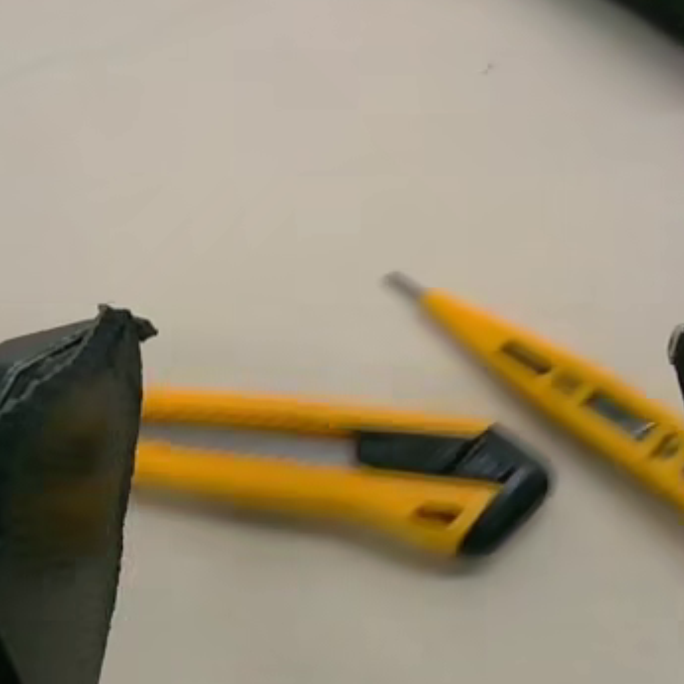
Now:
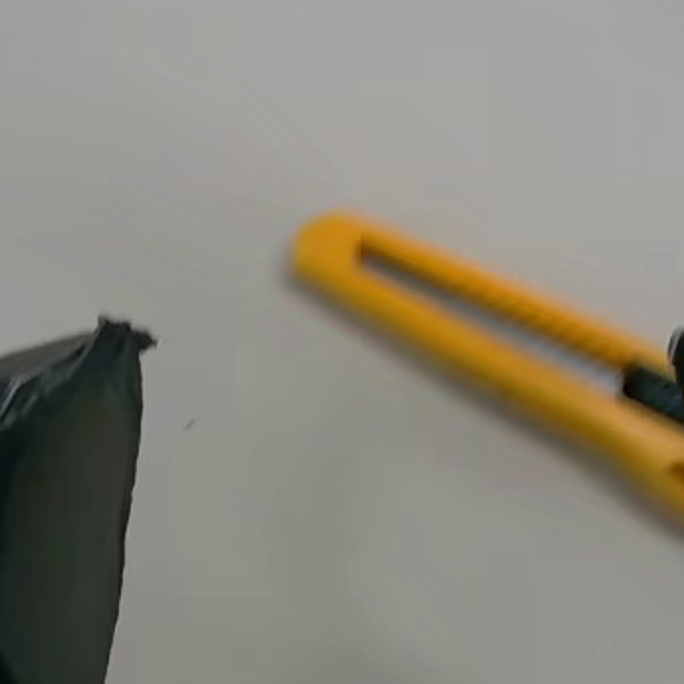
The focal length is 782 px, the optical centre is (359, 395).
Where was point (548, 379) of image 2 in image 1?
[281, 472]
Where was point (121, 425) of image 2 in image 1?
on the gripper
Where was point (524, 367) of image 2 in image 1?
[256, 469]
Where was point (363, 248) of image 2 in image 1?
hidden
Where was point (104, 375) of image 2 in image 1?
on the gripper
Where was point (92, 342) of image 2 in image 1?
on the gripper
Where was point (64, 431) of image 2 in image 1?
on the gripper
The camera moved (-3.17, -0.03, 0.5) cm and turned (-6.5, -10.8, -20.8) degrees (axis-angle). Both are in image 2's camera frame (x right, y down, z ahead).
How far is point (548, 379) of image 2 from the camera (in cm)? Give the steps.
Same point in image 1: (281, 472)
Lens distortion: small
Without the rotation = (281, 472) rotated by (6.5, 10.8, 20.8) degrees = (420, 379)
Parallax in x = 420 - 548 = -128 px
Pixels from centre = 420 - 359 = 61 px
Depth = (focal length × move right - pixels from centre × move ahead) / parallax = (782 × (-3.17) - 61 × 0.5) / (-128) = (-2478.94 - 30.5) / (-128) = -2509.44 / (-128) = 19.6 cm
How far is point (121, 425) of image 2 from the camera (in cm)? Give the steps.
Same point in image 1: it moves with the camera, so can't triangulate
Depth by eye ≈ 8.9 cm
